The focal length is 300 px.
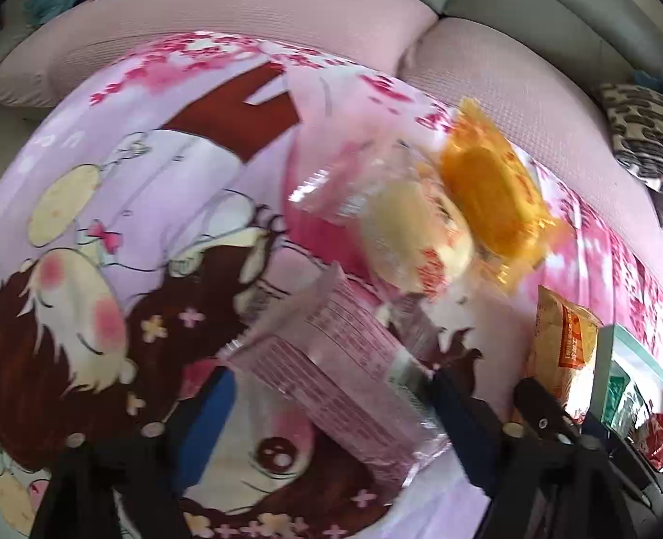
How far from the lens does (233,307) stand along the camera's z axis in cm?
13.2

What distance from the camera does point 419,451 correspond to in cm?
9.2

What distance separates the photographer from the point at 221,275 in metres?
0.134

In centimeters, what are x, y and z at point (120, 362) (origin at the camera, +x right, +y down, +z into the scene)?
(-10.5, 4.4, 11.3)

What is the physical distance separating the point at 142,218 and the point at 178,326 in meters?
0.062

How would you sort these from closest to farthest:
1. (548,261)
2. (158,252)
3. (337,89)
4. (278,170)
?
(158,252) < (278,170) < (548,261) < (337,89)

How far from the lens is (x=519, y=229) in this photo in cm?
13.1

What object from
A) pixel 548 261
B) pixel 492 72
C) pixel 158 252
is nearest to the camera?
pixel 158 252

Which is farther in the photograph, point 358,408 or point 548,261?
point 548,261

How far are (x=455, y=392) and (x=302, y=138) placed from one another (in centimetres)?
15.9

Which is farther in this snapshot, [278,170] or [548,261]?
[548,261]

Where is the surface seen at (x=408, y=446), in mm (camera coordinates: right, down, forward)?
(29, 65, 92)

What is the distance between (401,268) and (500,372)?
9.2 centimetres

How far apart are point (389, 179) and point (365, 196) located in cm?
1.2

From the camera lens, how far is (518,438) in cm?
6.2

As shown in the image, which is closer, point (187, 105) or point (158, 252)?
point (158, 252)

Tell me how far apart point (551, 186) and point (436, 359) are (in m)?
0.222

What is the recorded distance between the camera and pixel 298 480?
10.9 cm

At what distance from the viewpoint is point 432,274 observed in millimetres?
118

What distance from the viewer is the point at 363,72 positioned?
222 mm

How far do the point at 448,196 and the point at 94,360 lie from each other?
206 mm

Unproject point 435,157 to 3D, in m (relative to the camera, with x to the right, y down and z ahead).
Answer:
(0.073, -0.081, 0.190)

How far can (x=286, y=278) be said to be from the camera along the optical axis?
141mm
